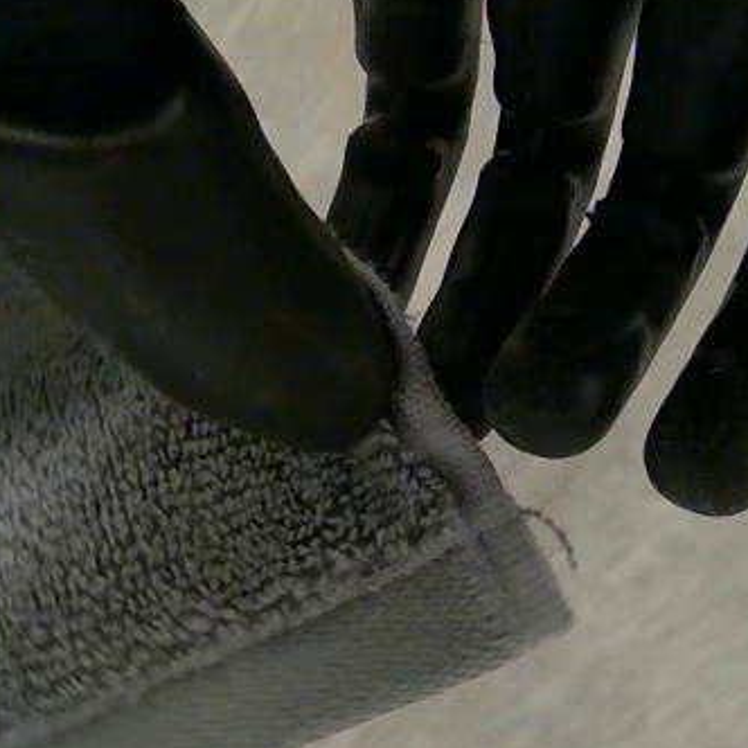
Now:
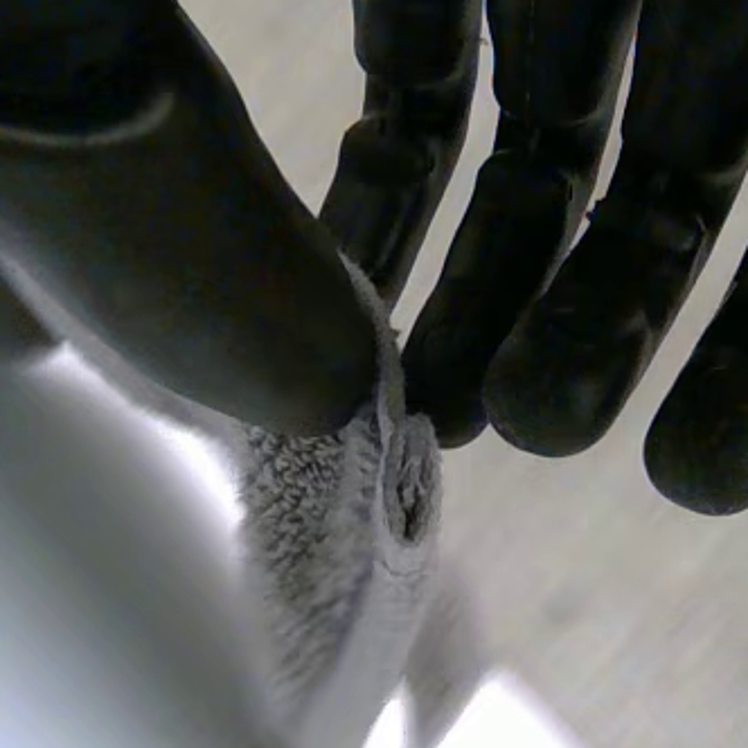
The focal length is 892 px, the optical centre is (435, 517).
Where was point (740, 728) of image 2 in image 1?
out of view
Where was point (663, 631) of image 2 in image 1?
out of view
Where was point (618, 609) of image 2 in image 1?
out of view
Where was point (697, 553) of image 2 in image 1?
out of view
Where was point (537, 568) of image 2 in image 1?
out of view
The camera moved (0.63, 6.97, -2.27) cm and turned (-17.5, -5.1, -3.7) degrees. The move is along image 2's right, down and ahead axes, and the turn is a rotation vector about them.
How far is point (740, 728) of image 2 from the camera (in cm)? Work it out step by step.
Match in image 1: out of view, so can't triangulate
Estimated depth ≈ 60.5 cm
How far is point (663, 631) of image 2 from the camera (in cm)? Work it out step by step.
Match in image 1: out of view, so can't triangulate
Estimated depth ≈ 62.2 cm
